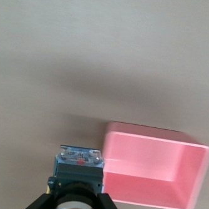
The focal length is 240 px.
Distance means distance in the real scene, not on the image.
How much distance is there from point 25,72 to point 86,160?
0.780ft

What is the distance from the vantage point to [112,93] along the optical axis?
38.2 centimetres

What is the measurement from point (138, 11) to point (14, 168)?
32.1 centimetres

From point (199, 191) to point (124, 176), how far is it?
0.14m

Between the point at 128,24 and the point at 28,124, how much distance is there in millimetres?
220

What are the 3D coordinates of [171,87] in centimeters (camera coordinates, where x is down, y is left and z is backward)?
(-2.6, -10.4, -38.4)

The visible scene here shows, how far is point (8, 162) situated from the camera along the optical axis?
40.3 cm

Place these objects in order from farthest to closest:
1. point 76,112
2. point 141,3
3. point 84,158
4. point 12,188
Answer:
point 12,188
point 76,112
point 141,3
point 84,158

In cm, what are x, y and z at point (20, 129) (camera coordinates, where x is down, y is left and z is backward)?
(4.1, 13.9, -39.0)

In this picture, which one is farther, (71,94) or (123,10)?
(71,94)

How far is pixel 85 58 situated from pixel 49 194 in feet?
0.83

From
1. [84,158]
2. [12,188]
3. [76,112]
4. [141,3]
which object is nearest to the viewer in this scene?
[84,158]

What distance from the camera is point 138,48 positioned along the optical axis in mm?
368

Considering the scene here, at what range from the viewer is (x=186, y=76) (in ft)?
1.25

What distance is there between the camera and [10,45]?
0.36 meters

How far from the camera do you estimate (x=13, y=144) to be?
0.40 metres

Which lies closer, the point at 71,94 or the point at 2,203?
the point at 71,94

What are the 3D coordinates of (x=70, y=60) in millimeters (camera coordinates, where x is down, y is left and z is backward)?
(-67, 52, -367)

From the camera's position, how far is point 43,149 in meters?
0.40

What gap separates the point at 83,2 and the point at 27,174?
0.961ft

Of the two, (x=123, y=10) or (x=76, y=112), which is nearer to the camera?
(x=123, y=10)

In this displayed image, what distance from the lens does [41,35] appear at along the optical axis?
0.36 metres

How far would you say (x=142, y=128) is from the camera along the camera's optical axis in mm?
377
